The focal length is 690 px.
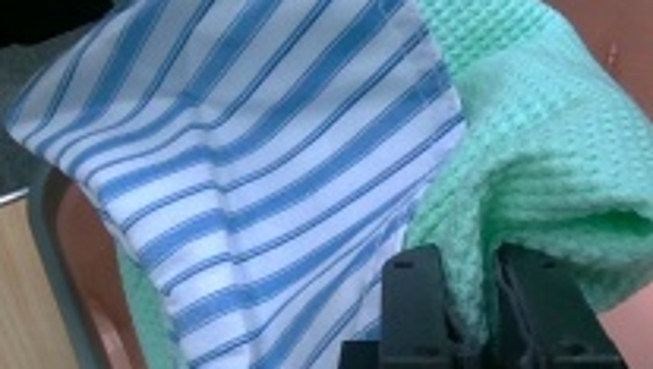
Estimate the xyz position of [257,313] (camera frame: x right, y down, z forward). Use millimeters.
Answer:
(-12, 23, 119)

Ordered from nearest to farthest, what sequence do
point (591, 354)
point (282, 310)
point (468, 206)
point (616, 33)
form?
point (591, 354), point (468, 206), point (282, 310), point (616, 33)

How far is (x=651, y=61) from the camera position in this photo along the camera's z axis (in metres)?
0.298

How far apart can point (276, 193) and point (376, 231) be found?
2.5cm

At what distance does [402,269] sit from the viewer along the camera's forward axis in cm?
9.2

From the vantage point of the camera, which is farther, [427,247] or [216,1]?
[216,1]

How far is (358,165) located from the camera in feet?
0.394

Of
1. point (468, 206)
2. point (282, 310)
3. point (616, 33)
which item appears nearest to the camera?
point (468, 206)

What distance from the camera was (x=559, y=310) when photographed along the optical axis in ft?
0.258

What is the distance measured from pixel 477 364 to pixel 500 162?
1.09 inches

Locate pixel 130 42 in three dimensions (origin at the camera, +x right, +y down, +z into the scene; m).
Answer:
(-0.033, -0.024, 0.125)

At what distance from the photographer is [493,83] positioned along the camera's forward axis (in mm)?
105

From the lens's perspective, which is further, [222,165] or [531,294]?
[222,165]

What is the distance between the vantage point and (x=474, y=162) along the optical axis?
0.095 m

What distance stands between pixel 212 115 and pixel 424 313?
0.227ft

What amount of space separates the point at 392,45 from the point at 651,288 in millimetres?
207

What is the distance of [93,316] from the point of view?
201 mm

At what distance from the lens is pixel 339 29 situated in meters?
0.121

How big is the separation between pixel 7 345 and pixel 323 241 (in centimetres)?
21.9

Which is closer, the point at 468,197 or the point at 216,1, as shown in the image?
the point at 468,197

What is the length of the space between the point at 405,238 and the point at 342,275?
0.015m

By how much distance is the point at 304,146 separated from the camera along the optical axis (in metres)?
0.127

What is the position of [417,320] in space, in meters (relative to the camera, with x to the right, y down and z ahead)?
(0.011, 0.016, 0.080)
